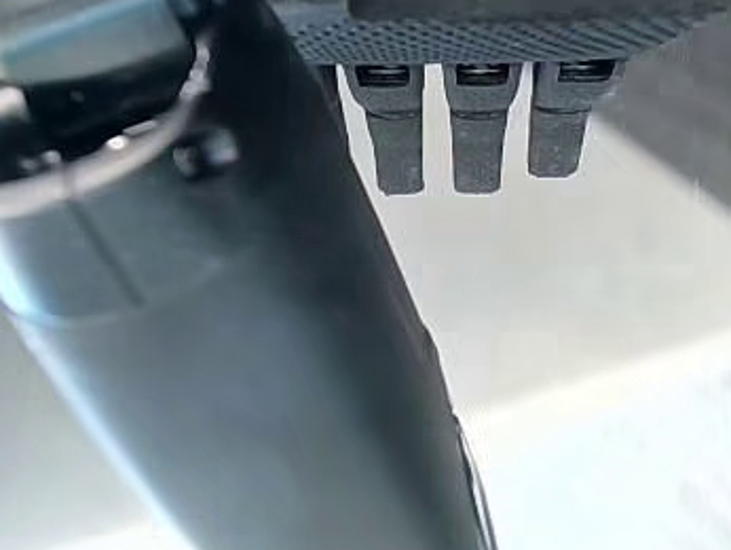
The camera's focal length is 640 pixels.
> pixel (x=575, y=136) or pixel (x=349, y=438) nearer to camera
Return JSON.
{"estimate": "pixel (x=349, y=438)"}
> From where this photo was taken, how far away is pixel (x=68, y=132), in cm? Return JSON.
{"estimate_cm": 5.8}
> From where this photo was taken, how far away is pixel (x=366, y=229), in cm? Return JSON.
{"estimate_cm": 6.6}
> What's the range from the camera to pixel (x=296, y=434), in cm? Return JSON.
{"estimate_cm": 6.7}
